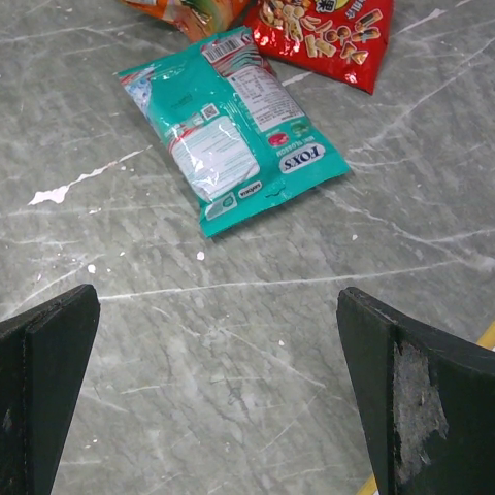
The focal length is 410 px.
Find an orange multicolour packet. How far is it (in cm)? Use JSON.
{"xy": [200, 20], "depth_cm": 37.7}
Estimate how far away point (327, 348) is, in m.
0.321
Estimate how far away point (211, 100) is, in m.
0.348
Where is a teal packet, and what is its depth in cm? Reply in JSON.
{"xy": [249, 150], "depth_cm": 33.8}
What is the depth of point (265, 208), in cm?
34.2
